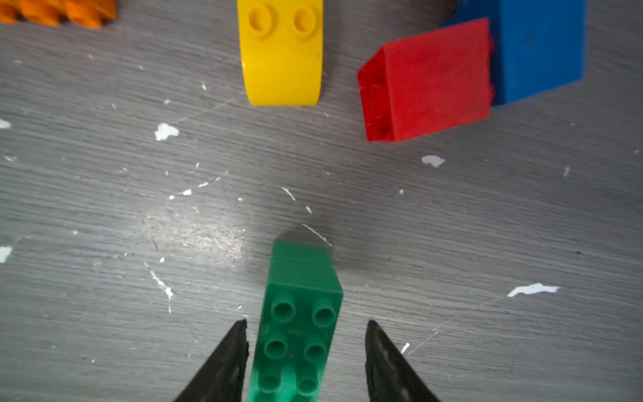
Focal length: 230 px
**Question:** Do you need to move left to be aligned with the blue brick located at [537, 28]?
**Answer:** No.

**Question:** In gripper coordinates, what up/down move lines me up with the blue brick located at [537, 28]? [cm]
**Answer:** 10.4 centimetres up.

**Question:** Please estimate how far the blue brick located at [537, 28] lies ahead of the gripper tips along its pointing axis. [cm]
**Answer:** 3.4 centimetres.

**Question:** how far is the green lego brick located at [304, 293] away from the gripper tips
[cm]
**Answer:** 1.8 centimetres.

